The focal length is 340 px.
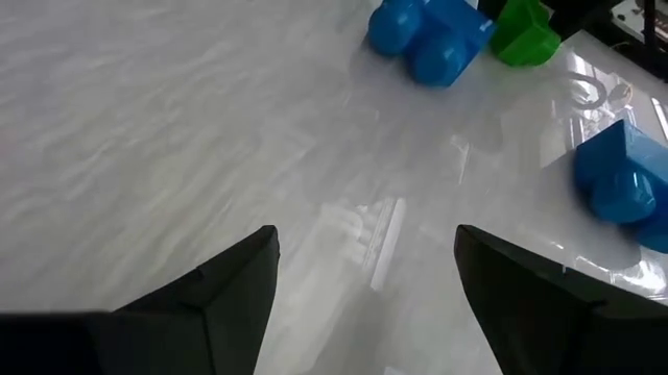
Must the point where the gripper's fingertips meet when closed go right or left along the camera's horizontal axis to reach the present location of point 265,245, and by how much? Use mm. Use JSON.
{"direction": "left", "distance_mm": 29}

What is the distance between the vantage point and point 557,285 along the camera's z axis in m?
0.07

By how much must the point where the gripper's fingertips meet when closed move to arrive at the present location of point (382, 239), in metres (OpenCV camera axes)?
(0.010, 0.003, 0.031)

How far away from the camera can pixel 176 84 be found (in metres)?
0.14

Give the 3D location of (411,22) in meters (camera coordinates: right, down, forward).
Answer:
(0.043, -0.092, 0.186)

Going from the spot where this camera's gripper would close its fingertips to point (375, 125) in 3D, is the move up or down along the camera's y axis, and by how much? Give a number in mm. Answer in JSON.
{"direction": "up", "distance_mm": 50}

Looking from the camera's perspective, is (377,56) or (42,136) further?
(377,56)

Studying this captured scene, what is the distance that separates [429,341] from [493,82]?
0.620 feet

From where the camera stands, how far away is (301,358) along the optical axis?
4.21 inches

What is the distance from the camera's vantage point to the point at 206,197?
12.2 cm

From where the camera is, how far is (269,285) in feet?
0.31

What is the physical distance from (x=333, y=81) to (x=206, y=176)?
0.09 meters

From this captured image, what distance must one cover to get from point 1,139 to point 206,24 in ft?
0.32

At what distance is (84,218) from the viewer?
0.345 feet

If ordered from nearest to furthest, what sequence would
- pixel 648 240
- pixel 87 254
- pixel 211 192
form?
pixel 87 254
pixel 211 192
pixel 648 240

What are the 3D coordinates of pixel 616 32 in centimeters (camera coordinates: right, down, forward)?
(29.5, -16.2, 34.9)

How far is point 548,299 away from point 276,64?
15.1cm

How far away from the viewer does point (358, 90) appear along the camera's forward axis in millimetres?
181

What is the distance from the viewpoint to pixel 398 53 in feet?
0.66

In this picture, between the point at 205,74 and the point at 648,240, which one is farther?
the point at 648,240

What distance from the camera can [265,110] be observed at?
152 millimetres

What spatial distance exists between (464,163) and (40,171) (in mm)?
182

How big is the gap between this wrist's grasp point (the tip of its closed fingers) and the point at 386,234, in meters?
0.03

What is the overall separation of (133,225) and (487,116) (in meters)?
0.20

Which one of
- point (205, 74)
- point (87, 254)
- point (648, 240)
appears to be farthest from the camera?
point (648, 240)

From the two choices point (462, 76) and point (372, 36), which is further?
point (462, 76)

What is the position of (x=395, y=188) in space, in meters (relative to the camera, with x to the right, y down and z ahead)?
(0.028, 0.000, 0.156)
